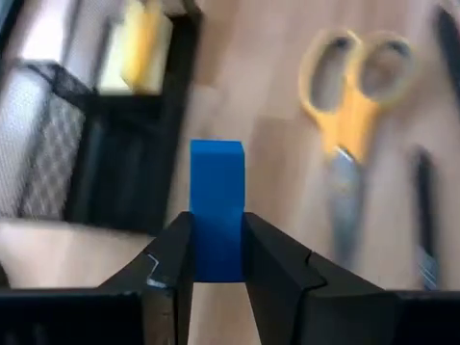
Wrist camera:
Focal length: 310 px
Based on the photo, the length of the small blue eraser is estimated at five centimetres.
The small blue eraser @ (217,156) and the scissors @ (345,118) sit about fifteen centimetres from each other.
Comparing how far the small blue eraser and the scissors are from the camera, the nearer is the small blue eraser.
